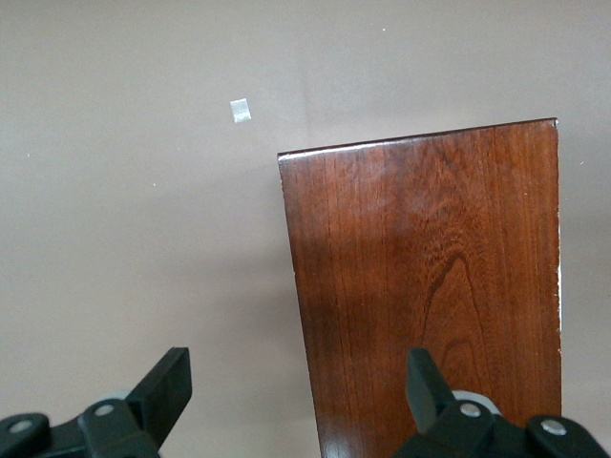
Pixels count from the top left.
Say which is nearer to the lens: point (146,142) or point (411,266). point (411,266)
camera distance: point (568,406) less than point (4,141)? no
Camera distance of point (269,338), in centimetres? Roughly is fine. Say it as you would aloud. fifty-nine centimetres
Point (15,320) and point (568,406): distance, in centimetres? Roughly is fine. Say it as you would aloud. ninety-one centimetres
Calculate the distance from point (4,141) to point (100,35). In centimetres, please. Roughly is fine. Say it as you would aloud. twenty-one centimetres
